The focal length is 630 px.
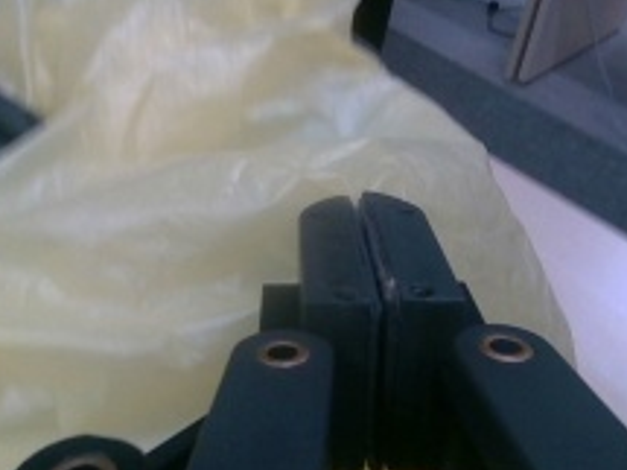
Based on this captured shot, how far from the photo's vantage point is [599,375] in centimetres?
37.8

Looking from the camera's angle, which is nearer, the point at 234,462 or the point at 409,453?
the point at 234,462

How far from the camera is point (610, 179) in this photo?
1.486 meters

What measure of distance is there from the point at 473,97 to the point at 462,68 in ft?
0.466

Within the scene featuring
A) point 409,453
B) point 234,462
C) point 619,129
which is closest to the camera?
point 234,462

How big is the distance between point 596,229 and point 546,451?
17.55 inches

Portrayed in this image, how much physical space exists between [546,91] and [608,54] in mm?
327

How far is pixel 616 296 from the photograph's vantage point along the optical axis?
421mm

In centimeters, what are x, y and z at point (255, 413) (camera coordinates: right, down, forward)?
(-0.6, 1.7, 6.3)

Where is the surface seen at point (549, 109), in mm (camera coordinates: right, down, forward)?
(619, -331, 1663)

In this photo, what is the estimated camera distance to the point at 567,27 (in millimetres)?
1722

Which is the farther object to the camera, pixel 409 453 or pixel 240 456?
pixel 409 453

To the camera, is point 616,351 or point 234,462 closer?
point 234,462

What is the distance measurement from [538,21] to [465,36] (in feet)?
1.037

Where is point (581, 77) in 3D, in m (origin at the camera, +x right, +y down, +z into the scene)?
(0.757, -0.447, 1.785)

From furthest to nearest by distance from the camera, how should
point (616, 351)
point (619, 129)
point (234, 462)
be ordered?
point (619, 129) > point (616, 351) > point (234, 462)

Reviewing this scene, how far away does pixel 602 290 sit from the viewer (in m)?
0.424

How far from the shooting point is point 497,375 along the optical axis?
68mm

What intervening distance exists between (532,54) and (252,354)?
1.794 metres

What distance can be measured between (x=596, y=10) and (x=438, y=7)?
478mm

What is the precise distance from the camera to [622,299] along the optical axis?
0.420 meters

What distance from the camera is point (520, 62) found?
1.705 metres

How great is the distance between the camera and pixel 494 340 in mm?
75
